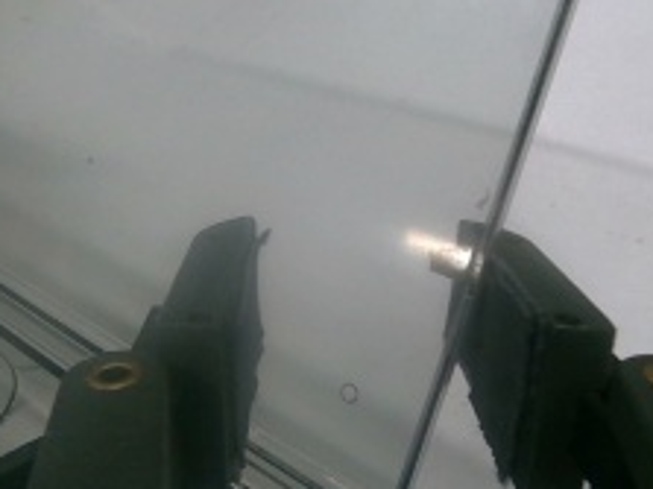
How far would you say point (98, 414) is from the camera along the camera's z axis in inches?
2.48

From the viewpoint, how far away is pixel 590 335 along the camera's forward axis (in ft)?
0.234

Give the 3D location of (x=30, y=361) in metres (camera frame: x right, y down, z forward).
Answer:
(-0.089, 0.035, 0.187)

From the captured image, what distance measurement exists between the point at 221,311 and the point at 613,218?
5.71 inches

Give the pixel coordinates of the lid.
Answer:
(244, 92)

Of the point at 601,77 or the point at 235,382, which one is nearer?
the point at 235,382

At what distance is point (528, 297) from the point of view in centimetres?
7.8

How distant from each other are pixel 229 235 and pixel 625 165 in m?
0.147

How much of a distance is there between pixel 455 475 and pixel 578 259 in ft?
0.233

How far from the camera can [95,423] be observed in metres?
0.062

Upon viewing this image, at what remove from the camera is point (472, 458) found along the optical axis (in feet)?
0.473

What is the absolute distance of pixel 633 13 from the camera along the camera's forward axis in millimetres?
251

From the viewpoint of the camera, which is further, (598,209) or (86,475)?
(598,209)

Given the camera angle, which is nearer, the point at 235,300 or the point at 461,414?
the point at 235,300

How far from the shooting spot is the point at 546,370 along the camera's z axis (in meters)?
0.072

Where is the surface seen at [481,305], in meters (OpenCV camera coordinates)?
(0.022, 0.009, 0.092)

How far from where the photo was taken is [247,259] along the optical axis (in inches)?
3.59

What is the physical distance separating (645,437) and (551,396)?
0.48 inches
